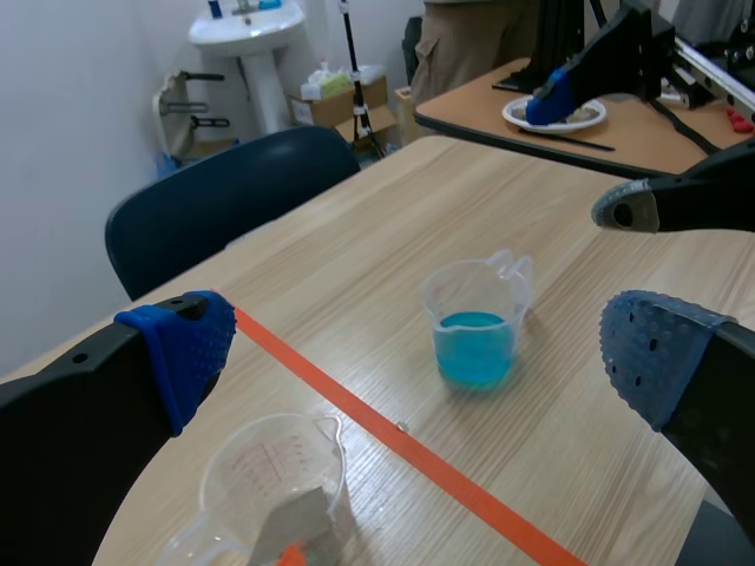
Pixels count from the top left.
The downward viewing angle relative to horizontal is 39 deg.
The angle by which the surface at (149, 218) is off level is 59 deg.
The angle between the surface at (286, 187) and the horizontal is 69 deg.
